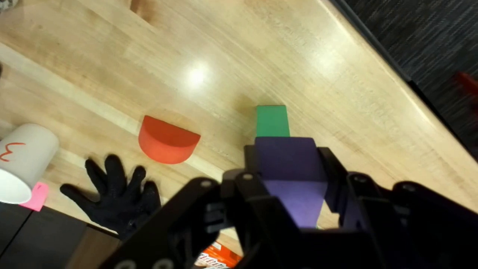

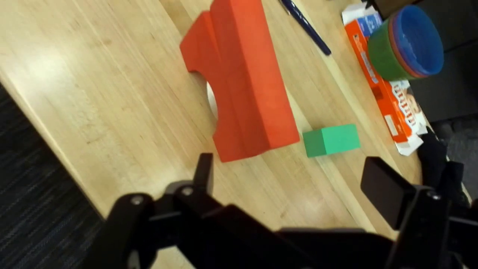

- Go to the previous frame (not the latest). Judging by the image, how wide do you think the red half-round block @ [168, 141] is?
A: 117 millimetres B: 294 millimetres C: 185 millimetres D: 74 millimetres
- D: 74 millimetres
